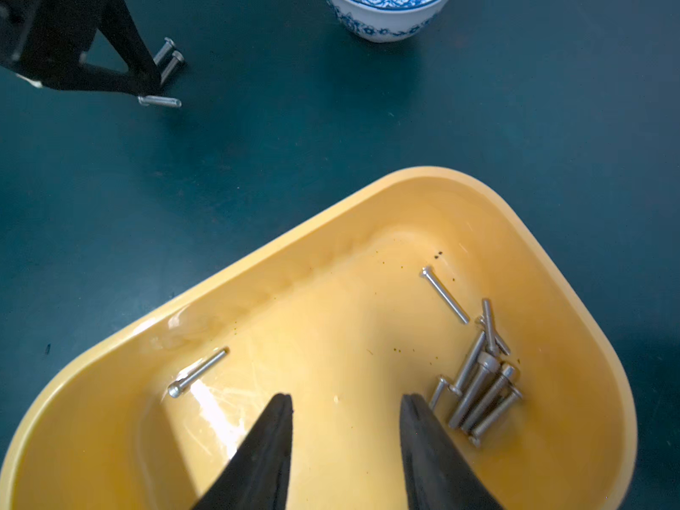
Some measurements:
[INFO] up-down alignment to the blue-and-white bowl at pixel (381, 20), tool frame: Up by 14 cm
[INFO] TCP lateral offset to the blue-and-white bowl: Right by 3 cm
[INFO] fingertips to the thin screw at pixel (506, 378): 14 cm
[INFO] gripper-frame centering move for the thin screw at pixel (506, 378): Right by 11 cm / down by 6 cm
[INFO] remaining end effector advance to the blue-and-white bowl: 20 cm
